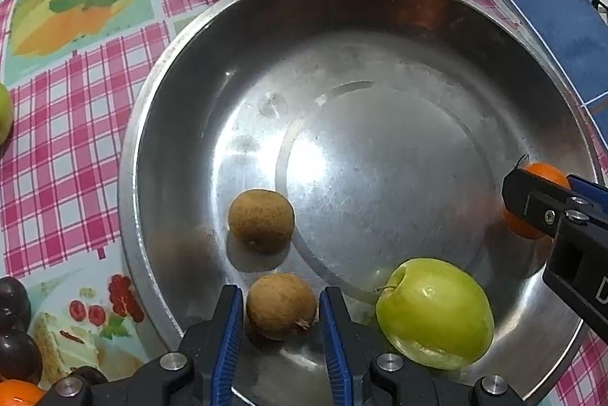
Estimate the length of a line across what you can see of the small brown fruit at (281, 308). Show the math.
Actual size ≈ 2.2 cm
Opposite edges: (267, 275), (292, 333)
Apparent size = sqrt((292 - 267)^2 + (333 - 275)^2) = 63 px
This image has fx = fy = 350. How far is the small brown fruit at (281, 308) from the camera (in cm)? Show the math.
Depth = focal length * actual size / apparent size = 350 * 2.2 / 63 = 12.2 cm
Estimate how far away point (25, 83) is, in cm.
17.2
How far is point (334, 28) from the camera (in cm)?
17.5
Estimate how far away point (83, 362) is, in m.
0.131
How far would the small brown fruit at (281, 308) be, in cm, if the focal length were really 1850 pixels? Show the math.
Depth = focal length * actual size / apparent size = 1850 * 2.2 / 63 = 64.6 cm
